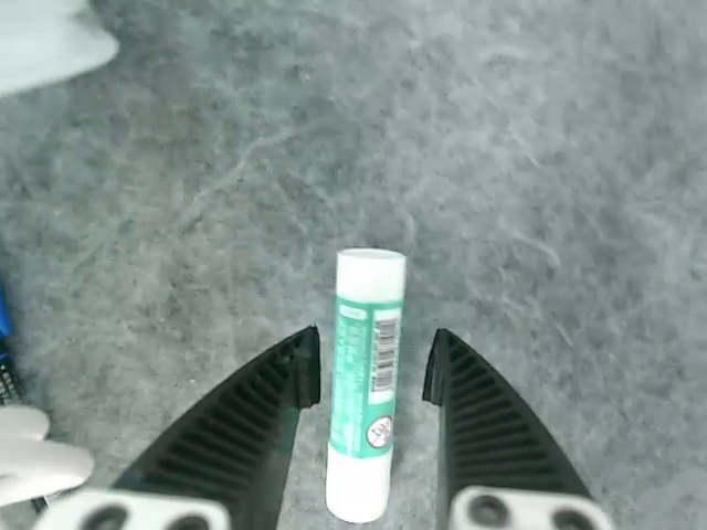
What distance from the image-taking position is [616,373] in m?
0.168

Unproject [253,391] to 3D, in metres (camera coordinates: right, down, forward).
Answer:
(-0.023, 0.026, 0.104)

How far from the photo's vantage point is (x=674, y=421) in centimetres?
17.3

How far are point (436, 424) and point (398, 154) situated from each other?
8.9 cm

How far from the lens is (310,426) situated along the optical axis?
16.3 cm

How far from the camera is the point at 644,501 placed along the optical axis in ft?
0.583

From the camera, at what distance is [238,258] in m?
0.152

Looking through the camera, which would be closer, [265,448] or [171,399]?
[265,448]

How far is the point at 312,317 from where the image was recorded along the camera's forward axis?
157 mm

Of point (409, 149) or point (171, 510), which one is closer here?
point (171, 510)

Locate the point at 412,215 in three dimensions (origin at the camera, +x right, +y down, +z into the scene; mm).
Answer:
(15, -16, 155)

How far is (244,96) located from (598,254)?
0.120 m

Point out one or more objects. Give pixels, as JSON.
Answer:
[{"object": "glue stick", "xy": [365, 387]}]

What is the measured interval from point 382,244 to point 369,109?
0.134 feet

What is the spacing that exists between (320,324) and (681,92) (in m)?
0.134

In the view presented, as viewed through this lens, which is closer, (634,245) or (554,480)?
(554,480)

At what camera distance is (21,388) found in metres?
0.153

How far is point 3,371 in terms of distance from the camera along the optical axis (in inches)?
5.80
